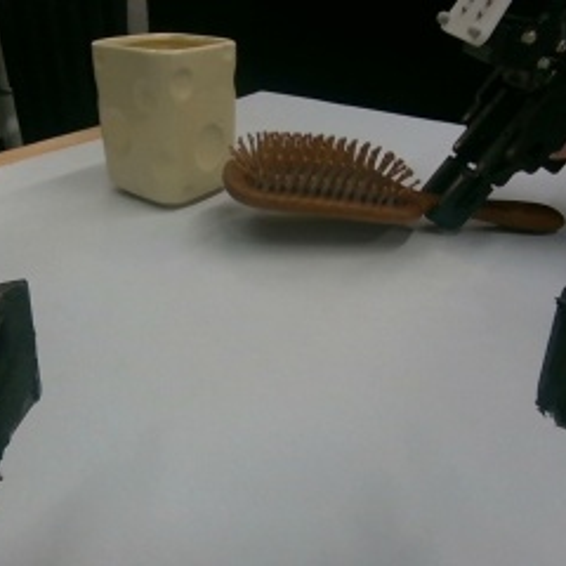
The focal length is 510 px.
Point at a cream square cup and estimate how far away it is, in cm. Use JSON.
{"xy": [161, 71], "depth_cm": 32.7}
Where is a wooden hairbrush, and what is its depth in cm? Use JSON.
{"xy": [307, 173], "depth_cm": 32.6}
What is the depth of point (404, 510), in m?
0.18
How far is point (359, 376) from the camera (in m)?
0.24
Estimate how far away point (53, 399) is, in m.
0.22
